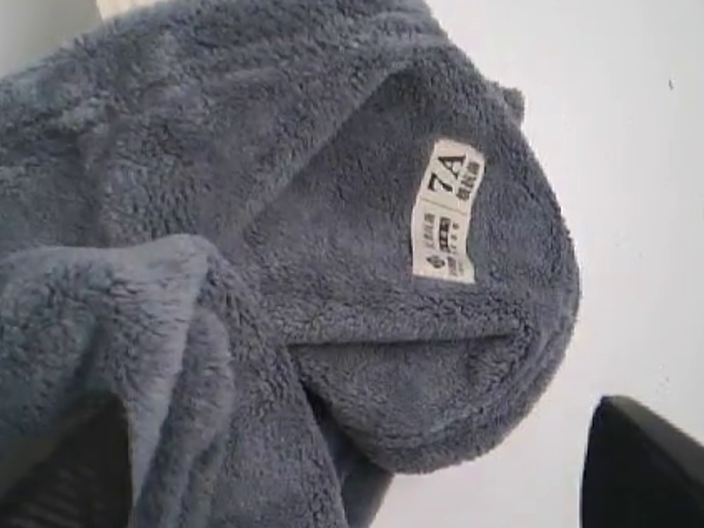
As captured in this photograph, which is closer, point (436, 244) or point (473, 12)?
point (436, 244)

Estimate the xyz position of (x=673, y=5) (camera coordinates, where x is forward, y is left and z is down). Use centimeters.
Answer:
(36.0, -14.0, -11.2)

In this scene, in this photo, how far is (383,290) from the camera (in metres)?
0.24

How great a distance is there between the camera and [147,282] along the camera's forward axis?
18.0 centimetres

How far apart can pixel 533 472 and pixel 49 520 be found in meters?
0.25

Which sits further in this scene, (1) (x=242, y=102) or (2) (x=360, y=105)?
(2) (x=360, y=105)

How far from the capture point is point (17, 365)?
169 mm

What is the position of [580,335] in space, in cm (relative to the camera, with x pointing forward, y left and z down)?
(32.8, -9.1, 2.9)

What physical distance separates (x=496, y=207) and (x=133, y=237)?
12.0cm

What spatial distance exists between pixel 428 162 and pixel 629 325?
0.12 metres

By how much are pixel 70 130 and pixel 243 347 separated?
7.5 cm

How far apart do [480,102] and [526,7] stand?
0.11m

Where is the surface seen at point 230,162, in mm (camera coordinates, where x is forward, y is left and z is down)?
(227, 34, -28)

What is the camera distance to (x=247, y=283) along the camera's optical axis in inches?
9.50

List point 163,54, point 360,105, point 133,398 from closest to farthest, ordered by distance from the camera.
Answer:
1. point 133,398
2. point 163,54
3. point 360,105

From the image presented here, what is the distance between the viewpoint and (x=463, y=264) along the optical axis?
0.26m

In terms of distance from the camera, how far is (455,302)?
0.808ft

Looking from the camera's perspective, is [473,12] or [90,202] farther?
[473,12]

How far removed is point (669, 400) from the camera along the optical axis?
13.11 inches

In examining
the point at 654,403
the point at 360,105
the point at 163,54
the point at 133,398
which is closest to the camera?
the point at 133,398

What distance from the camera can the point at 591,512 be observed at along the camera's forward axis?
117 mm

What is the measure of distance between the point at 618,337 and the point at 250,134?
18.3 centimetres

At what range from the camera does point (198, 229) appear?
0.759ft
